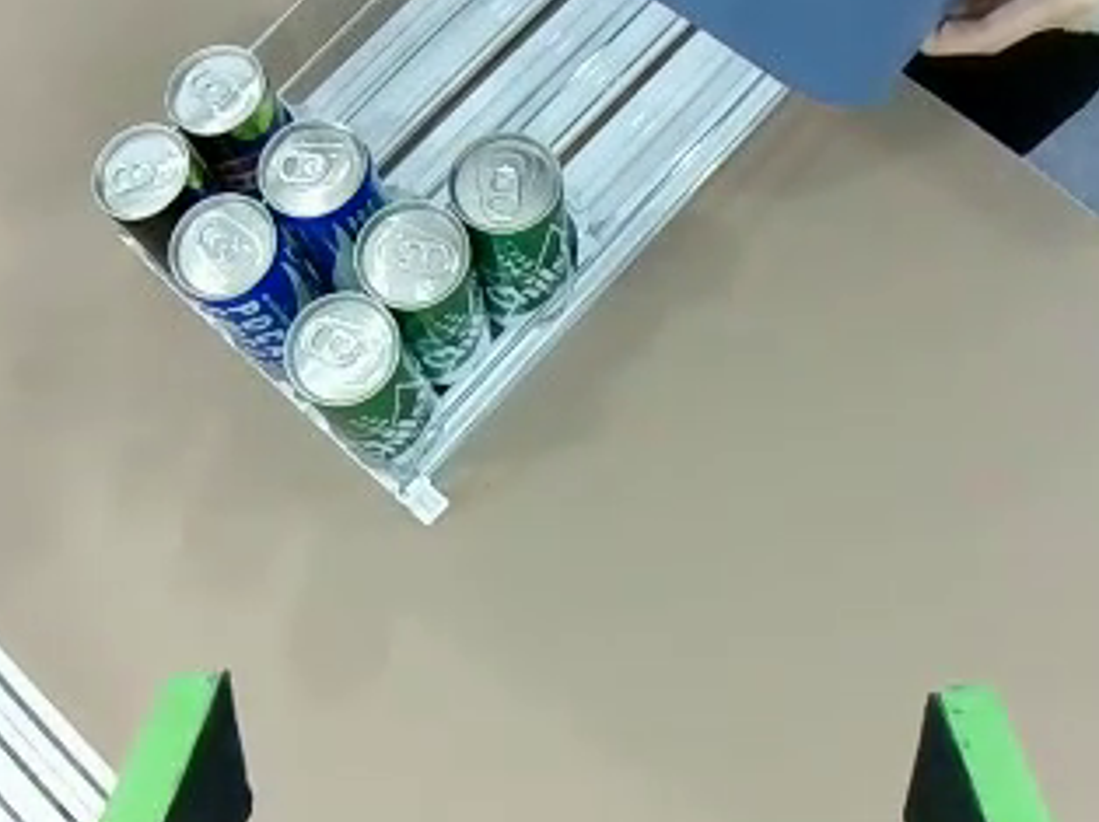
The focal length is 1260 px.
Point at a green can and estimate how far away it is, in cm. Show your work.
Pixel: (355, 372)
Opposite edges: (323, 412), (400, 336)
Apparent span = √((400 − 323)² + (412 − 336)²) = 108 px
Physical span ≈ 4.7 cm
Distance = focal length × physical span / apparent span = 1260 × 4.7 / 108 = 54.8 cm
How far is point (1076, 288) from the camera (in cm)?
67.0
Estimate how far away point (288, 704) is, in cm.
63.3
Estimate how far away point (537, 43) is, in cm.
73.4
